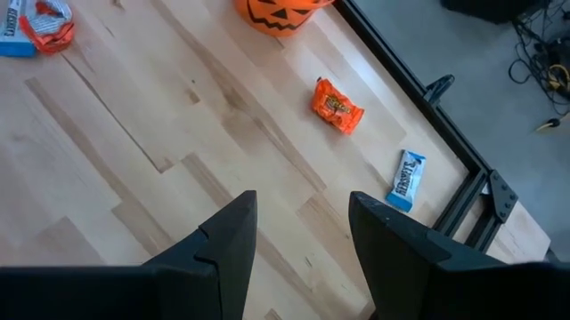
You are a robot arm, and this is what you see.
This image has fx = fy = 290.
Query: Fingertips to the orange-red candy at (337, 106), what's the distance? Answer in meters. Tell me briefly.
Result: About 0.30 m straight-line.
Query: Compute the lateral displacement of the light blue candy at (406, 180) from the center of the fingertips. Answer in meters. Tell me briefly.
Result: Around 0.16 m right.
Query: tcp to the light blue candy at (406, 180) along the approach axis, how far
Answer in meters. Tell me briefly.
Result: 0.26 m in the pointing direction.
